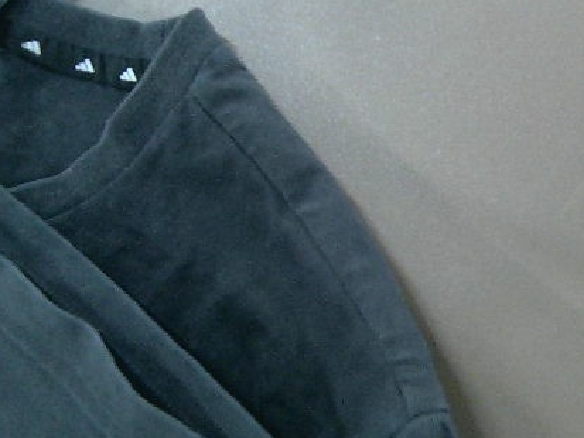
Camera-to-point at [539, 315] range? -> 0.180 metres
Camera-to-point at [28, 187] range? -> 0.235 metres
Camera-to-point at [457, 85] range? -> 0.199 metres
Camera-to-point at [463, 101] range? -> 0.198 metres
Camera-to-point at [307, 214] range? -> 0.200 metres
